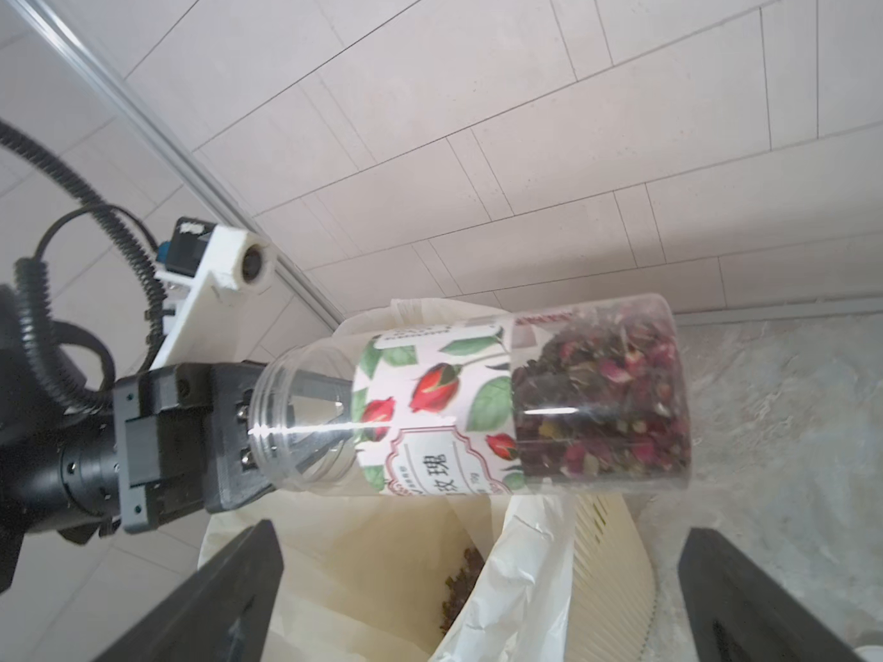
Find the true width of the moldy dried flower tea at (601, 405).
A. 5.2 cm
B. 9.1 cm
A
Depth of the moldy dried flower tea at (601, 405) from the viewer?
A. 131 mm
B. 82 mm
A
